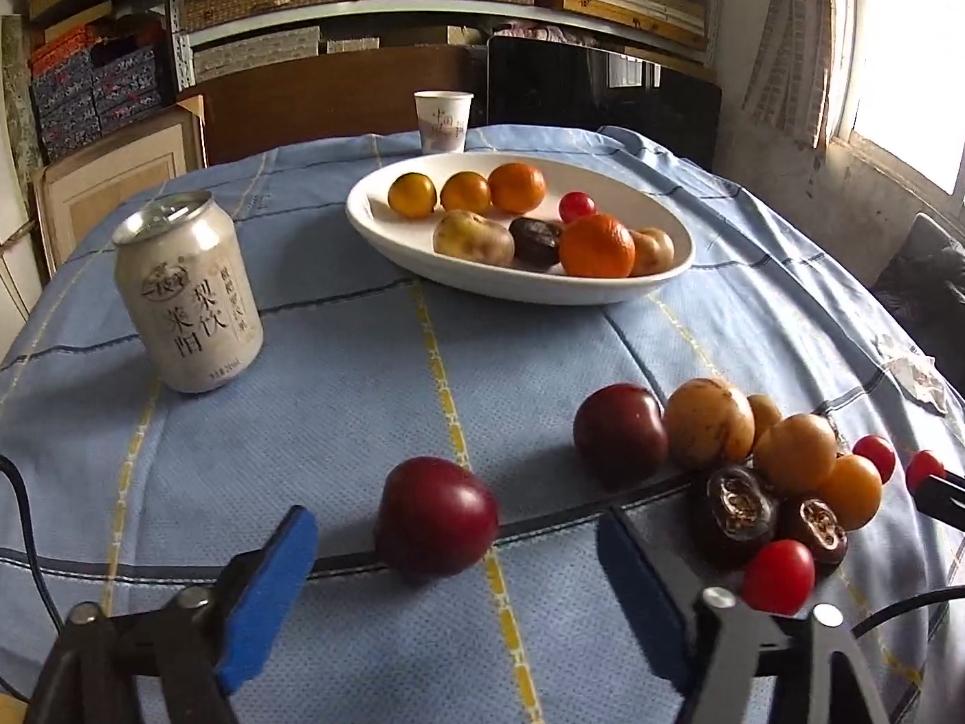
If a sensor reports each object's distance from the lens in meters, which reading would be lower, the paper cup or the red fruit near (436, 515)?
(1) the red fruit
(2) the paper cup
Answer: 1
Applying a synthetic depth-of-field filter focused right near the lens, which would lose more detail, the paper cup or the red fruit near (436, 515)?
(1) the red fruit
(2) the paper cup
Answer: 2
